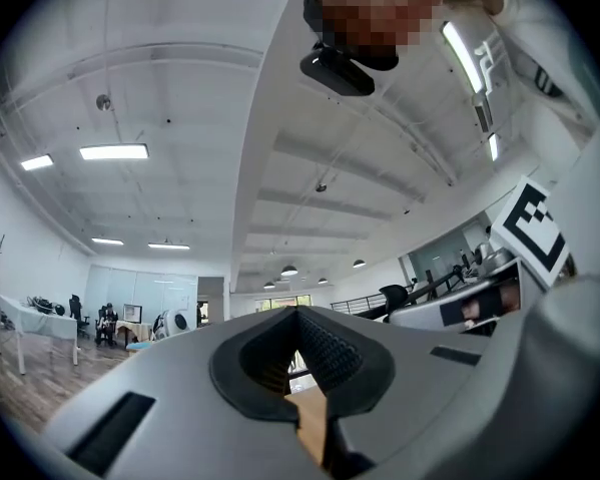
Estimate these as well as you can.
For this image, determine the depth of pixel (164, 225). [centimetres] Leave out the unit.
374.8

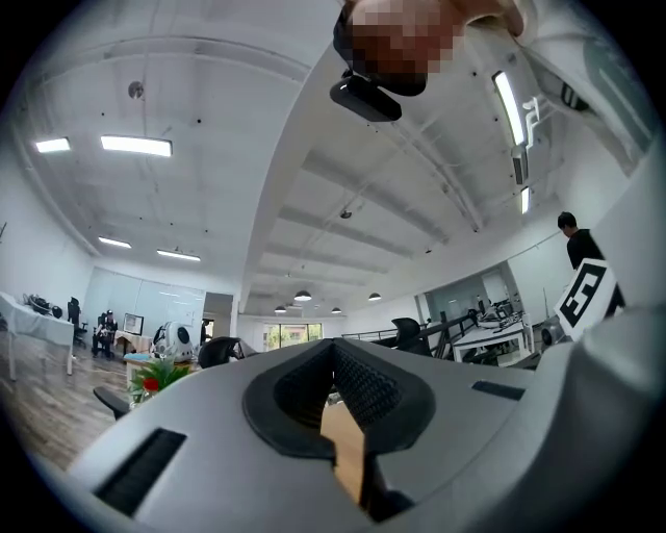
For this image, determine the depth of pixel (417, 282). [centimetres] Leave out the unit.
545.1

